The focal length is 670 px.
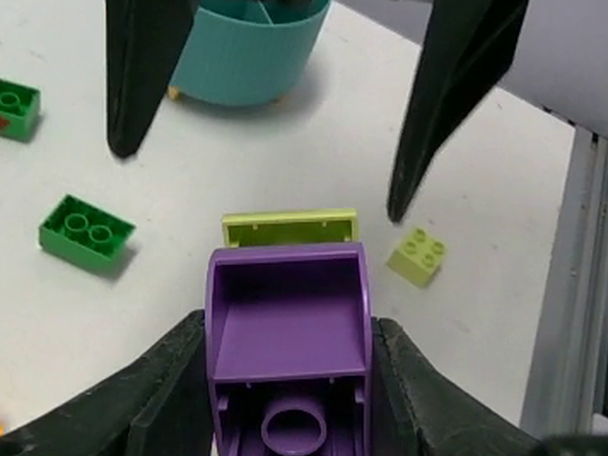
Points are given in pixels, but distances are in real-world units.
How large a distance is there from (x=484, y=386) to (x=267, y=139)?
25.0cm

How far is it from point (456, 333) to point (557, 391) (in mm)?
83

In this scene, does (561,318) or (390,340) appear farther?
(561,318)

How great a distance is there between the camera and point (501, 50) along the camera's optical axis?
0.202 metres

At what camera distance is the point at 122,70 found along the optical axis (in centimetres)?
19.3

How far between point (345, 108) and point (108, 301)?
0.928 ft

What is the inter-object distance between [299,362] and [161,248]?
12.75 inches

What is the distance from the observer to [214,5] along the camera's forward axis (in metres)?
0.496

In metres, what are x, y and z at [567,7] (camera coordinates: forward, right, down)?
(0.668, 0.263, -0.219)

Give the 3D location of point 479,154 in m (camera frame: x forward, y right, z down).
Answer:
(0.610, 0.160, -0.067)

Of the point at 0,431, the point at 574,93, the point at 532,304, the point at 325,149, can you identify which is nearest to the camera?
the point at 0,431

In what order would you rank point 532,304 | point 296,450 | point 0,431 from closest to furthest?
point 296,450 → point 0,431 → point 532,304

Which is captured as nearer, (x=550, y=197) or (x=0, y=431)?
(x=0, y=431)

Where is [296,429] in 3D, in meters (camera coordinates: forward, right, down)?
(0.146, -0.002, 0.045)

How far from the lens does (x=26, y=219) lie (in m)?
0.426

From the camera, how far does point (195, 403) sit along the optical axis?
0.119m

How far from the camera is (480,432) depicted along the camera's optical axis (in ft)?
0.266

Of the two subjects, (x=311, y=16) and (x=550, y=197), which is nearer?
(x=311, y=16)

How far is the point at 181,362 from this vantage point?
0.112m

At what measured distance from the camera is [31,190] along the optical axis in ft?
1.447

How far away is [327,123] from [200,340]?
1.511ft

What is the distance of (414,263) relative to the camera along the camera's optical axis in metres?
0.479

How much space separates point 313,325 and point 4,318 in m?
0.296
